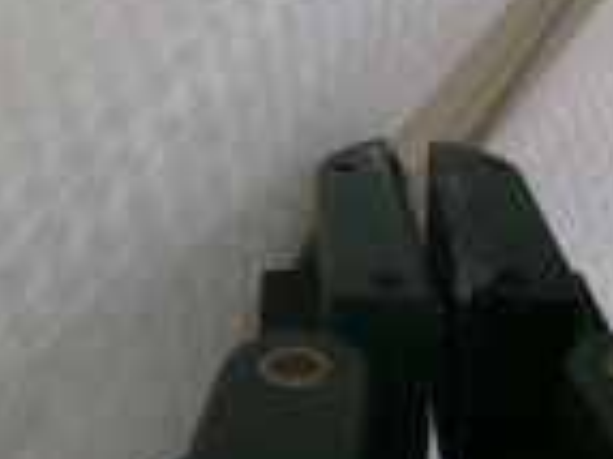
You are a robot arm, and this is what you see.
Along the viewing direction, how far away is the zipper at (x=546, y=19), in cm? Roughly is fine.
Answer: ~16 centimeters
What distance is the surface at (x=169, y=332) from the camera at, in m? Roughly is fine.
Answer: ~0.10 meters
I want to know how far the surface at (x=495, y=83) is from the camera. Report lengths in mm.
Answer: ~152 millimeters
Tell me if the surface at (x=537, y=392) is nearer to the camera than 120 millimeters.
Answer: yes
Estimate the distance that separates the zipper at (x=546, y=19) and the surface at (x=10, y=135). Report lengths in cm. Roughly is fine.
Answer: ~10 centimeters
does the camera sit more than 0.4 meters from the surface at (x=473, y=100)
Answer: no
